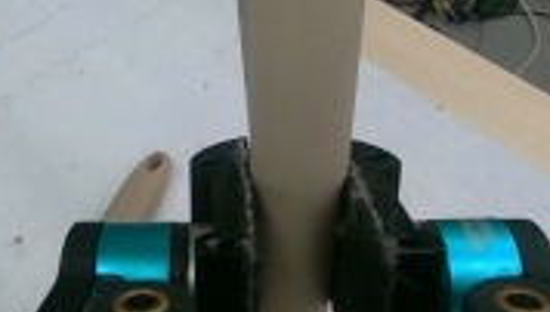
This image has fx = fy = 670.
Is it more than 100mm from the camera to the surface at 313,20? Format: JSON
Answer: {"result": false}
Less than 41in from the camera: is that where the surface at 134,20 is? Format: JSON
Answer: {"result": true}
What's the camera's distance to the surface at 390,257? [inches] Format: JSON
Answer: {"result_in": 3.1}
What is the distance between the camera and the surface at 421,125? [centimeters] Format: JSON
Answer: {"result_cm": 41.1}
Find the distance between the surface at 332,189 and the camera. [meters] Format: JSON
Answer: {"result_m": 0.095}
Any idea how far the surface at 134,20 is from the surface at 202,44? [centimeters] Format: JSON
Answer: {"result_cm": 6.3}
